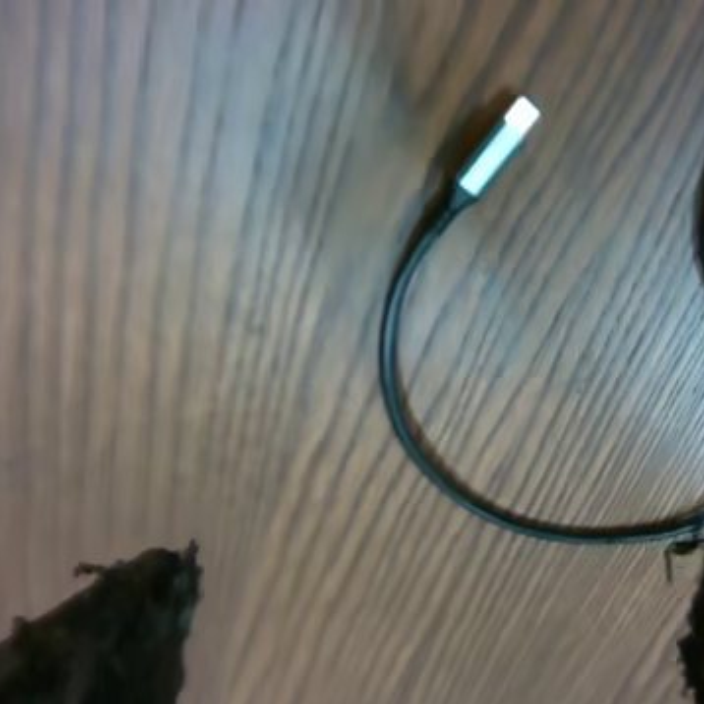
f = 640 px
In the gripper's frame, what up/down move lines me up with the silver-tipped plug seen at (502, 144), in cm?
5.0cm up
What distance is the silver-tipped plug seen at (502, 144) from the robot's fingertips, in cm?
12.0cm
